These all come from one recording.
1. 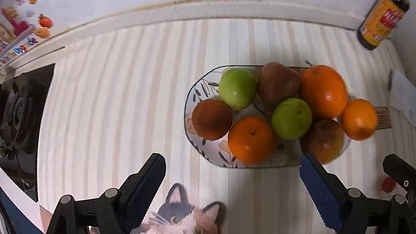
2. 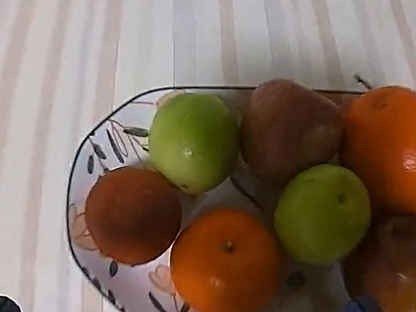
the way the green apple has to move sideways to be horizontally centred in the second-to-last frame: left.
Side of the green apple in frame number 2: right.
